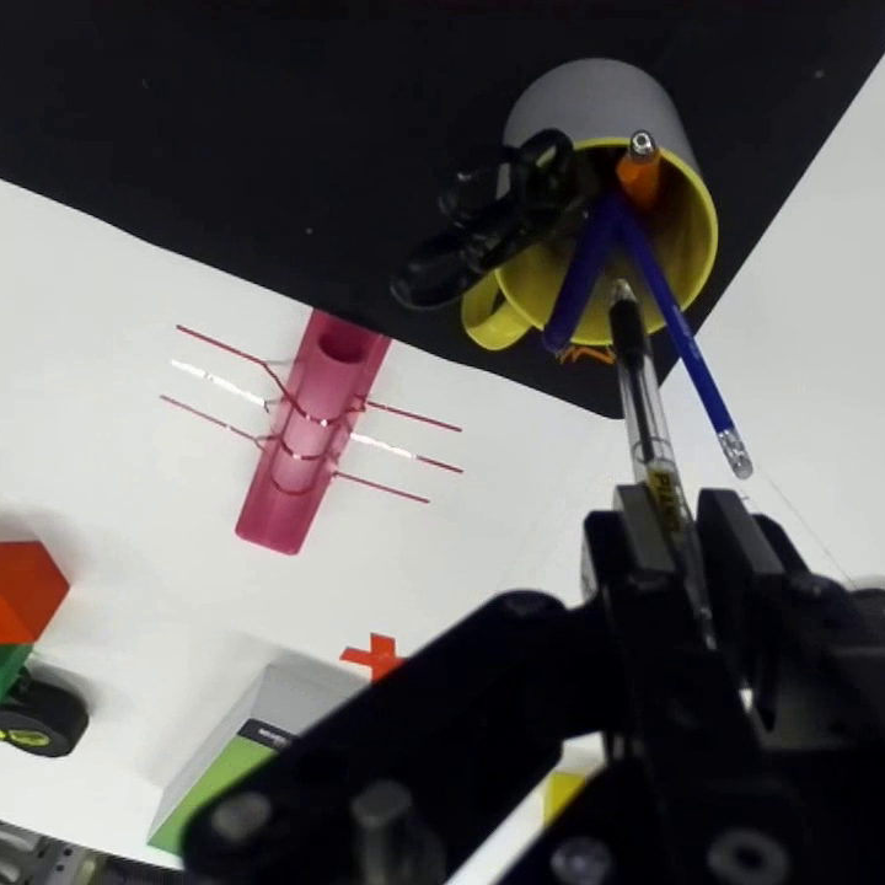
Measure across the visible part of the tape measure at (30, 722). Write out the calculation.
Real size ≈ 6.0 cm
Edge pixels: (18, 749), (49, 684)
Size in pixels = sqrt((49 - 18)^2 + (749 - 684)^2) = 72 px
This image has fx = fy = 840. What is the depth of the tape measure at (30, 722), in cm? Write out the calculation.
Distance from the camera = focal length * real size / size in pixels = 840 * 6.0 / 72 = 70.0 cm
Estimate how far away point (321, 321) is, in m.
0.443
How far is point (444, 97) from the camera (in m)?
0.369
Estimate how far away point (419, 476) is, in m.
0.513
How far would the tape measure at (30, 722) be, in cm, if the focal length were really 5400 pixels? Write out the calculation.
Distance from the camera = focal length * real size / size in pixels = 5400 * 6.0 / 72 = 450.0 cm
